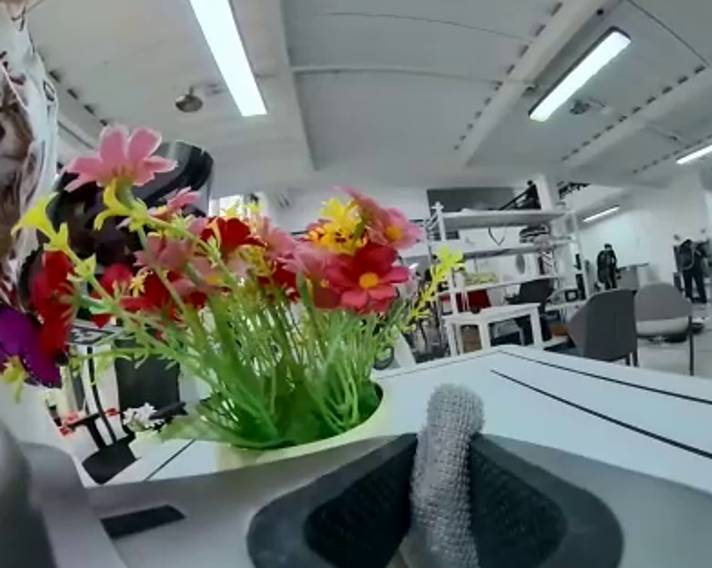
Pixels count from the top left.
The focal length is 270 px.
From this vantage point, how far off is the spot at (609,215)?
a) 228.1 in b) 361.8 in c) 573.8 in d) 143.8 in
d

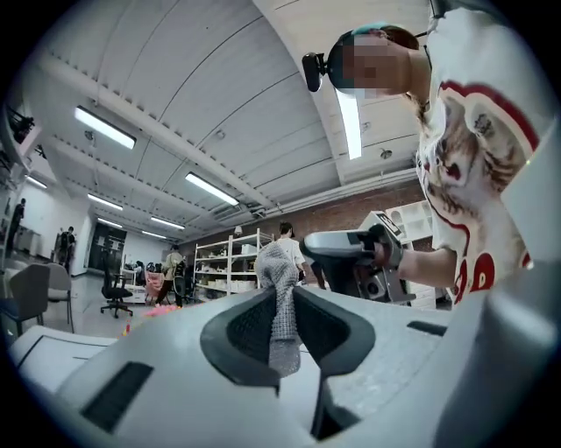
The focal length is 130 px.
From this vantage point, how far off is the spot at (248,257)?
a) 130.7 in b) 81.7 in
a

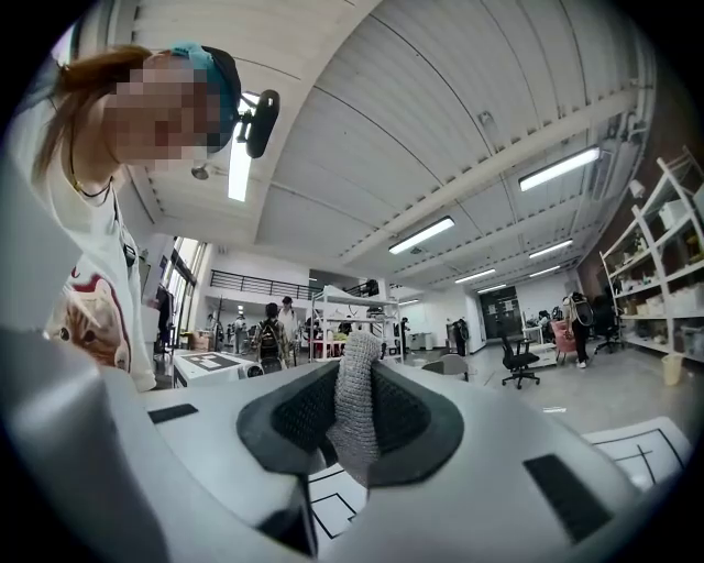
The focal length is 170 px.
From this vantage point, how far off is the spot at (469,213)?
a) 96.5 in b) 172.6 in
a

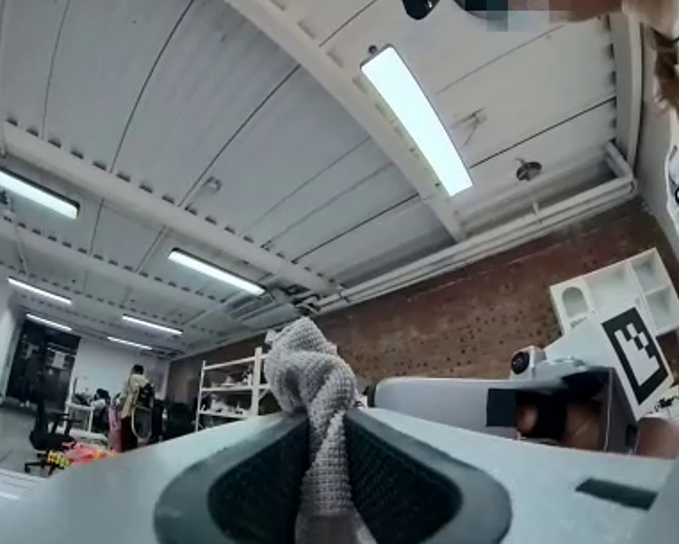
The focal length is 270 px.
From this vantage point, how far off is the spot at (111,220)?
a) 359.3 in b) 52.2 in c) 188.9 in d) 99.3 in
d

